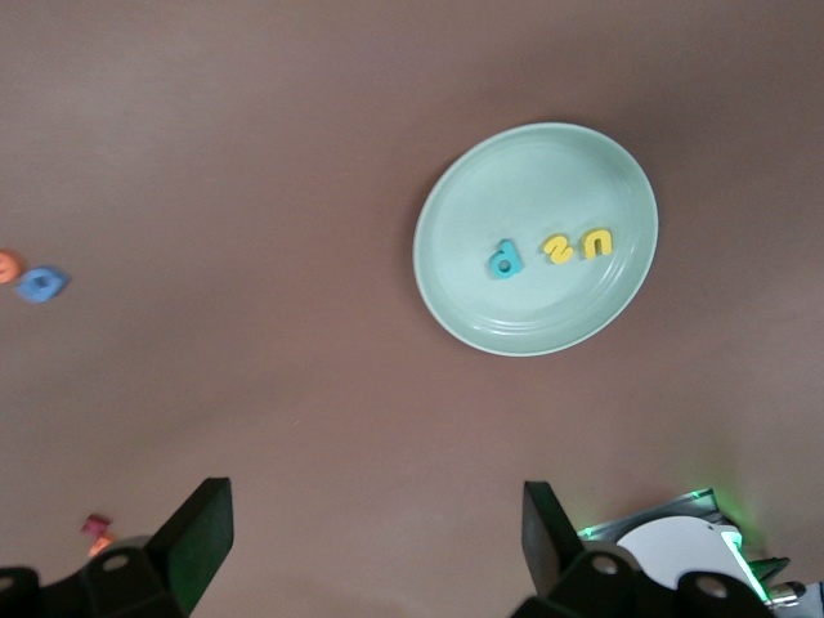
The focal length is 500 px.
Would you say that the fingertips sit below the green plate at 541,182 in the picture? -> yes
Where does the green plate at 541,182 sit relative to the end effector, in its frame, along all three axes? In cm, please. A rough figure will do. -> right: 11, then up: 13, then forward: 25
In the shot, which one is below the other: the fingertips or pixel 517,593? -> pixel 517,593
